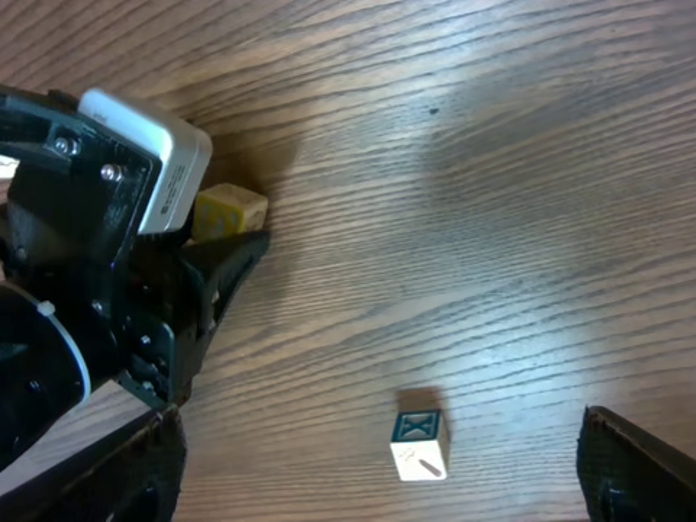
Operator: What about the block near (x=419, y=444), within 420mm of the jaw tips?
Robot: yes
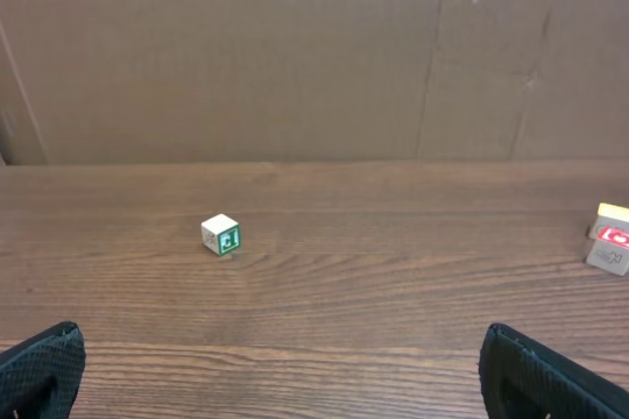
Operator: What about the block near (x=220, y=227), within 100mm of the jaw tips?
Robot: no
